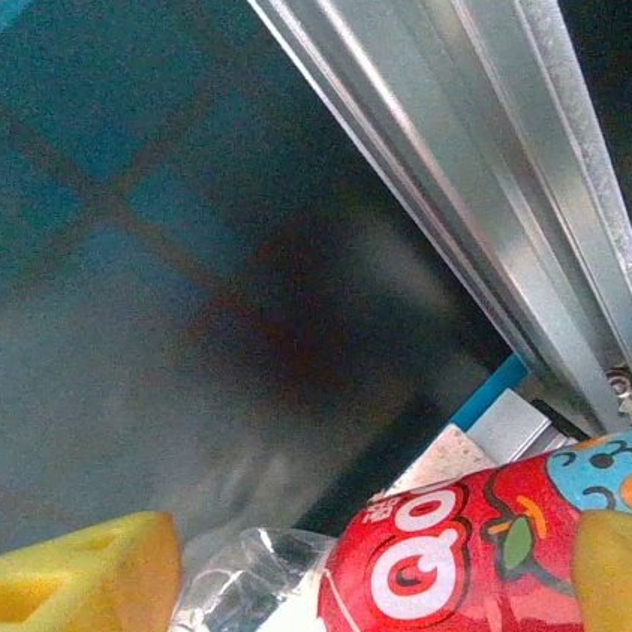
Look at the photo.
Q: Ignoring left-right and up-down, how far ahead of the fingers along the approach axis is the aluminium frame post located at (485, 184)?
A: ~2.4 in.
Q: What left/right and up/down correction puts the red-labelled bottle located at (471, 574) dead ahead of the jaws?
A: Right by 0.7 in, then down by 0.5 in.
Q: Test item: indicate whether the aluminium frame post located at (485, 184) is located left or right of the gripper.
A: Right.
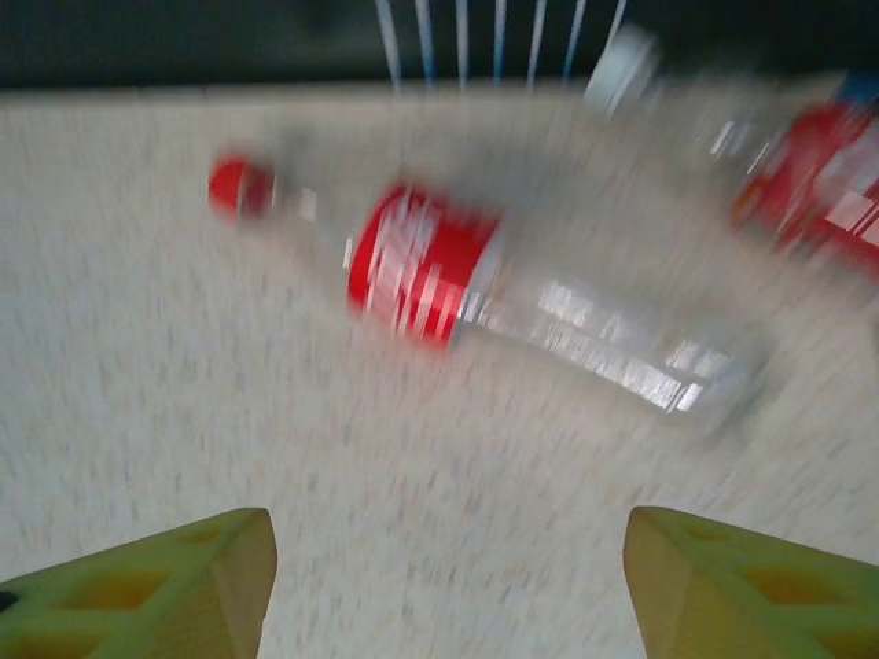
Q: Ignoring left-right and up-down, how far ahead of the fingers along the approach axis is the red-labelled bottle located at (453, 283)?
A: ~4.4 in.
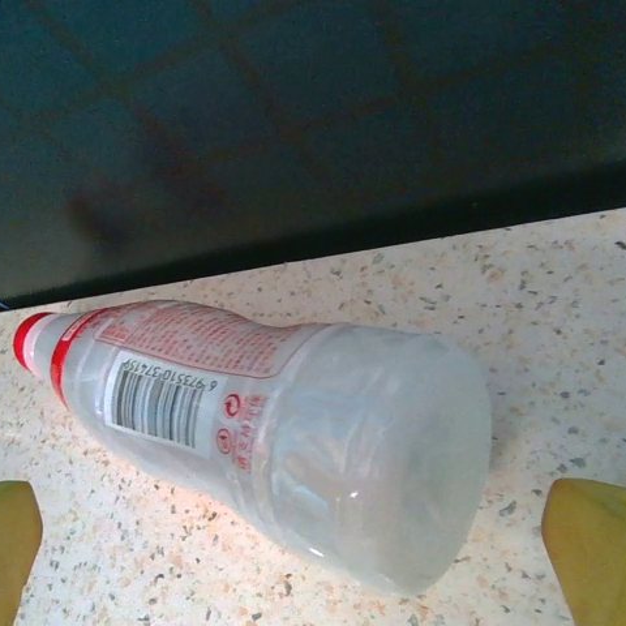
Q: Ignoring left-right and up-down, how far ahead of the fingers along the approach axis is the red-capped bottle located at (281, 417)?
A: ~0.6 in.
